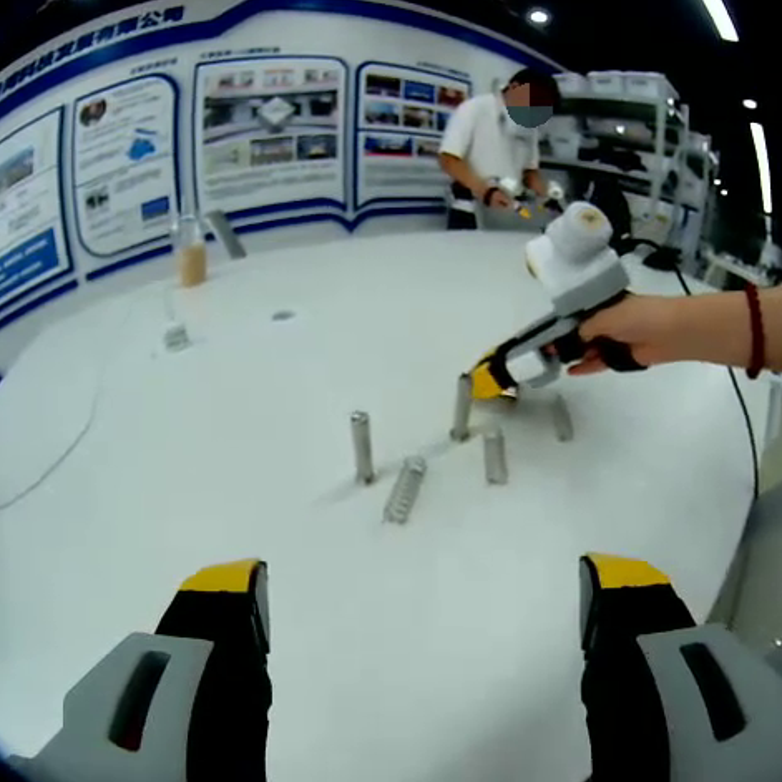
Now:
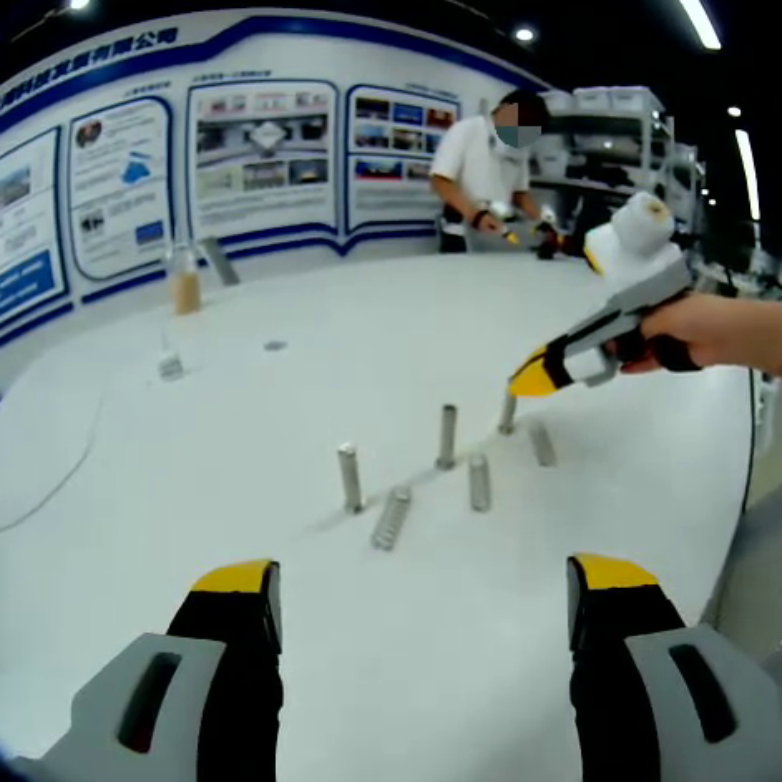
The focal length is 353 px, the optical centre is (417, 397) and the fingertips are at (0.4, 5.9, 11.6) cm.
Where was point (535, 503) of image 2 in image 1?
[551, 479]
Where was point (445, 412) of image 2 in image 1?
[461, 381]
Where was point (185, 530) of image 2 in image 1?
[186, 506]
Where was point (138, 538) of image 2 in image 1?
[139, 517]
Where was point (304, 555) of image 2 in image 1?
[312, 528]
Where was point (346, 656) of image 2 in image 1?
[354, 636]
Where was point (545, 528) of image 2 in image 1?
[561, 506]
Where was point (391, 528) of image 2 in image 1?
[404, 500]
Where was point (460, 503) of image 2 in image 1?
[475, 476]
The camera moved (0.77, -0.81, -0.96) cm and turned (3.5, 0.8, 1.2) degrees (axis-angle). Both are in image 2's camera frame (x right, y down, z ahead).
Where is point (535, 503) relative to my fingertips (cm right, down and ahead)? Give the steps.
Match in image 1: (551, 479)
Lens distortion: too large to triangulate
Depth ≈ 26.0 cm
Right of the camera ≈ 9.4 cm
Down from the camera ≈ 8.5 cm
From the fingertips = (right, down, depth) - fingertips = (9.4, 8.5, 26.0) - (0.4, 5.9, 11.6) = (9.0, 2.6, 14.4) cm
Between the fingers? no
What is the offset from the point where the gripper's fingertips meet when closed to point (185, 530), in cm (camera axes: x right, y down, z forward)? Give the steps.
Match in image 1: (186, 506)
Lens distortion: too large to triangulate
Depth ≈ 21.9 cm
Right of the camera ≈ -18.3 cm
Down from the camera ≈ 10.5 cm
From the fingertips = (right, down, depth) - fingertips = (-18.3, 10.5, 21.9) - (0.4, 5.9, 11.6) = (-18.7, 4.6, 10.3) cm
Between the fingers? no
